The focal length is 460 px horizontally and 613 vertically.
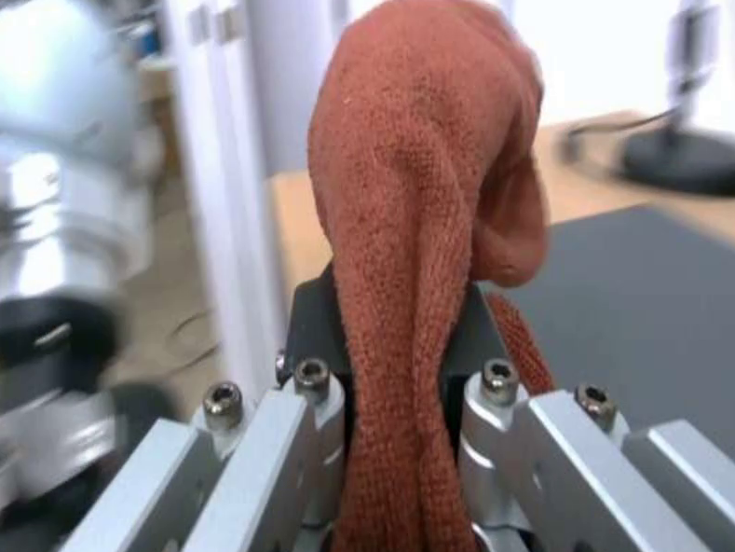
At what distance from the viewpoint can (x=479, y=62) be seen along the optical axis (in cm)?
13.0

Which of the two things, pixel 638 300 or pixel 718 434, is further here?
pixel 638 300

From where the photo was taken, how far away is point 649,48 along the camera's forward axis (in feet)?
2.583

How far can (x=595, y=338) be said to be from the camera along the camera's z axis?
35.8 centimetres

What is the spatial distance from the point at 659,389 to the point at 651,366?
20 mm

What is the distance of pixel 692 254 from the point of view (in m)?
0.446

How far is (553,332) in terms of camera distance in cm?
36.9

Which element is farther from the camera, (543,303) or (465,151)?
(543,303)

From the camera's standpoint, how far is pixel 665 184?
0.554 meters

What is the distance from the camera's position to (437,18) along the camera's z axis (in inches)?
5.22

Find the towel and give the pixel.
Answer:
(425,202)

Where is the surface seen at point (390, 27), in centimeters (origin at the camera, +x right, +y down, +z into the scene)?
(0.7, -5.3, 12.9)

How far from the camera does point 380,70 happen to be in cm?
12.1

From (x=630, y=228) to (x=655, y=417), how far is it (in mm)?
238

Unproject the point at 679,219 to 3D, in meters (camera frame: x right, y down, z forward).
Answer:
(0.332, -0.046, 0.500)

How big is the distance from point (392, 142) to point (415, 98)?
1.2 cm

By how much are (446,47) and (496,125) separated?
0.022 m

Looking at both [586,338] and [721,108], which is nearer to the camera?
[586,338]
